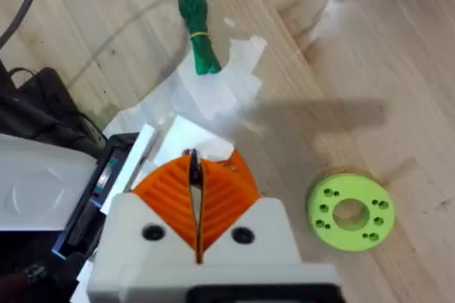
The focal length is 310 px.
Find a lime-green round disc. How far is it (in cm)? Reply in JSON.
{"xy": [355, 236], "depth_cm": 34.7}
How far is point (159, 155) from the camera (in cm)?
22.6
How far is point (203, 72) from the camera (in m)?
0.374
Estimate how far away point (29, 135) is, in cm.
23.1
